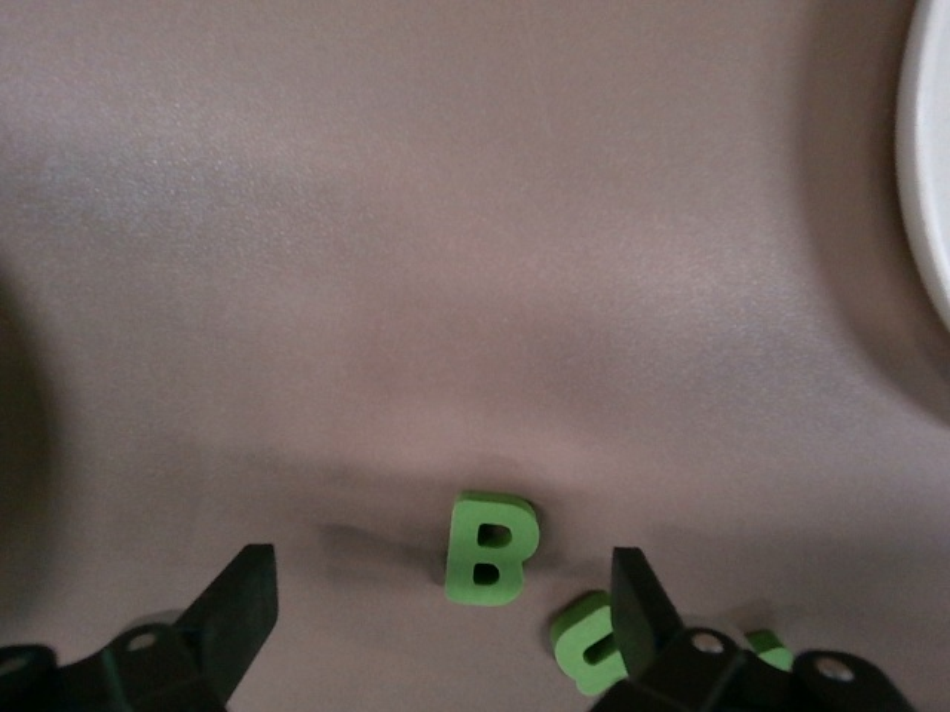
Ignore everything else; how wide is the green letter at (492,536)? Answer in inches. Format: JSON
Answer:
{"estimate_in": 0.9}
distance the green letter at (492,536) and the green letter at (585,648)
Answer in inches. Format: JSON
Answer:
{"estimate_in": 1.7}
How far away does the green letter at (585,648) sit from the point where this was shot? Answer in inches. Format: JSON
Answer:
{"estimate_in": 6.6}
